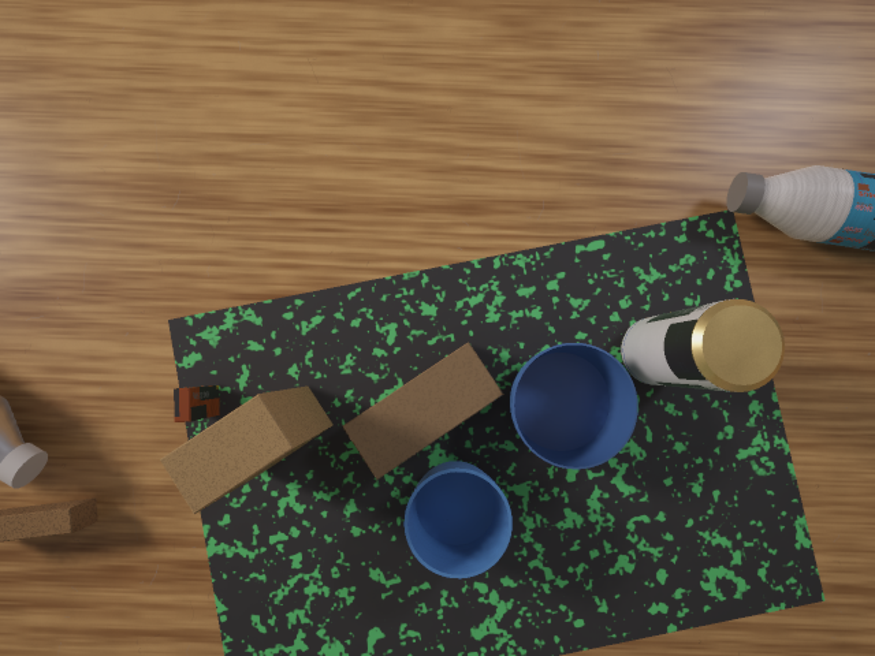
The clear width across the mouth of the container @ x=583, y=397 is 86 mm.
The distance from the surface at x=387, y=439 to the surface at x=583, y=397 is 157 mm.
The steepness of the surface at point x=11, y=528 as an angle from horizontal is 0 deg.
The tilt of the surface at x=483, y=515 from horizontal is 0 deg.
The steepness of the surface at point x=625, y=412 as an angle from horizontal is 85 deg.
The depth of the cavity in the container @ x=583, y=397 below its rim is 46 mm.
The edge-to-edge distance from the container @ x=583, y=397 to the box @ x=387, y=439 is 5 mm.
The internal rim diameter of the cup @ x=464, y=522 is 69 mm.
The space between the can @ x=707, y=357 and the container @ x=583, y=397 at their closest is 13 mm.
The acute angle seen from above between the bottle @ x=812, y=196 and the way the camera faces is 82 deg.
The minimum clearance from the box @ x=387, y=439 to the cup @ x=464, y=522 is 17 mm.
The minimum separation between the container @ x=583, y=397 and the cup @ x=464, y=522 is 34 mm.
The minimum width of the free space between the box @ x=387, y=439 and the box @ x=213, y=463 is 13 mm.
